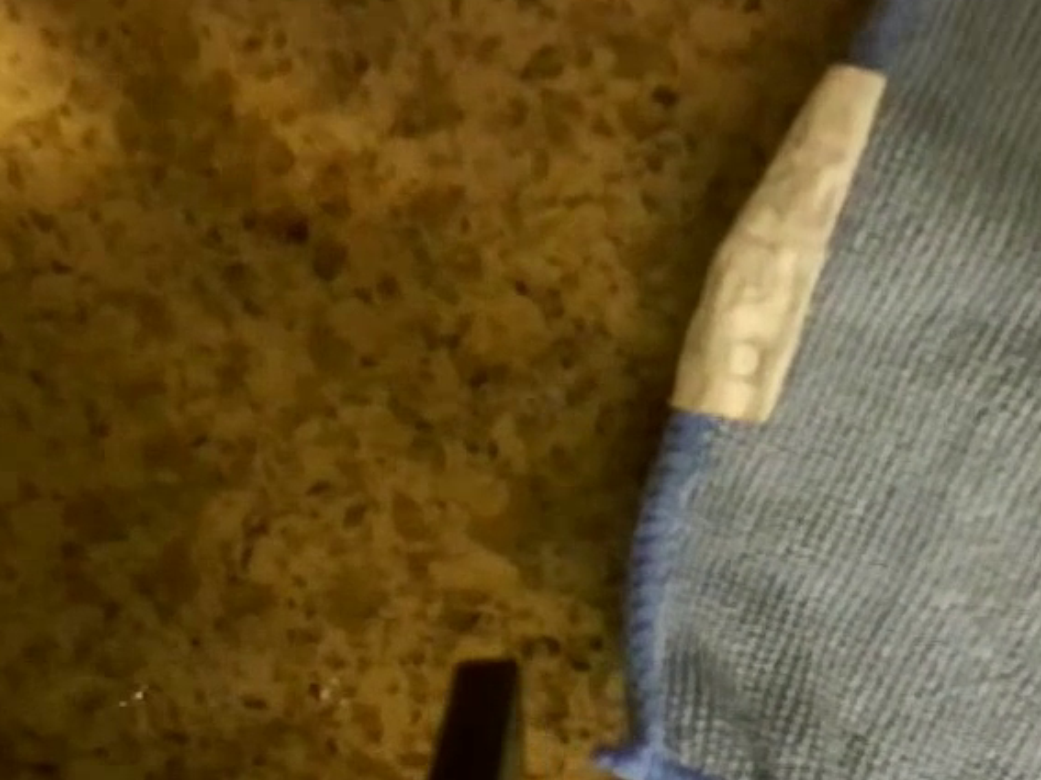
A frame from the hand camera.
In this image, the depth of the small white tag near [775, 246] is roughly 17 cm.
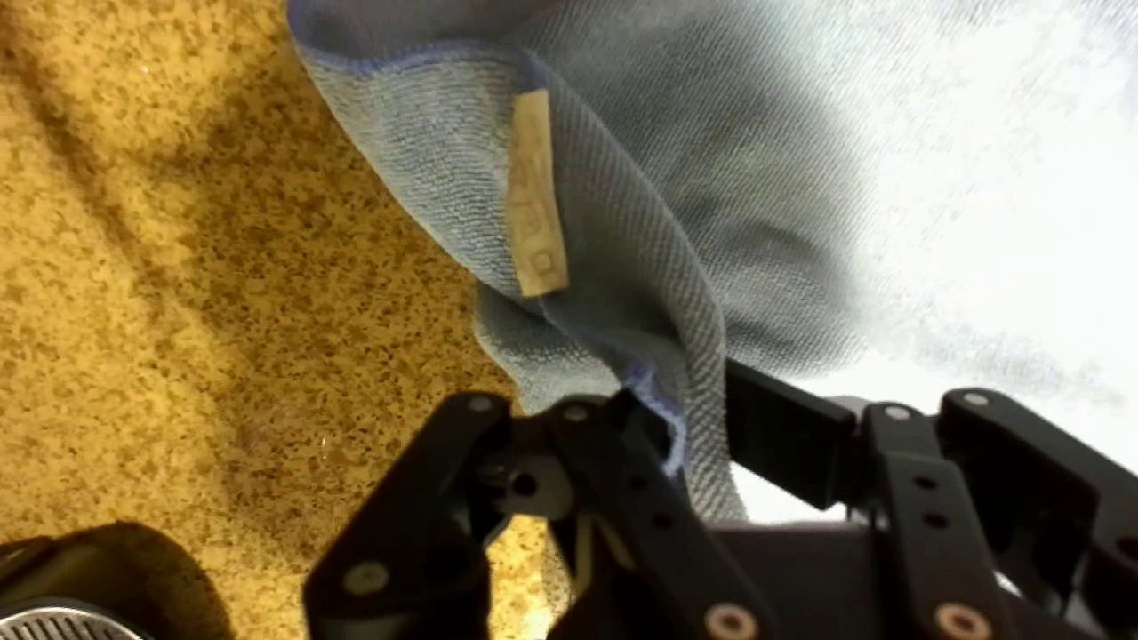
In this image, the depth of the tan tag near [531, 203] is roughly 16 cm.
